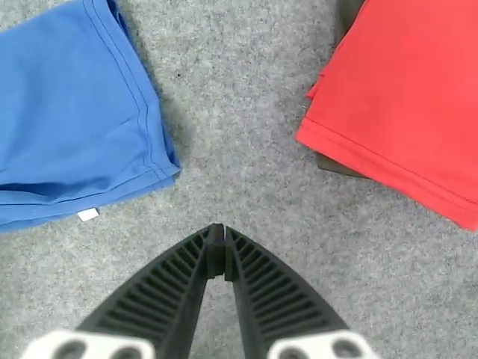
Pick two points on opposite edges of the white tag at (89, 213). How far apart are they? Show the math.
True size ~ 1.4 cm
Endpoints: (80, 217), (97, 211)
Size in pixels = sqrt((97 - 80)**2 + (217 - 211)**2) = 18 px
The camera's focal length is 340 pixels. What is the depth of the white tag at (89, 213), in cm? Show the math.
Distance from the camera = focal length * true size / size in pixels = 340 * 1.4 / 18 = 26.4 cm
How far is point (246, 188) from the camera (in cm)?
27.4
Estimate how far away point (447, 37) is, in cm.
22.8
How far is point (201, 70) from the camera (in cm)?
26.3
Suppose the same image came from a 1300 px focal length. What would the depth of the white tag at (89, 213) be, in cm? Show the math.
Distance from the camera = focal length * true size / size in pixels = 1300 * 1.4 / 18 = 101.1 cm
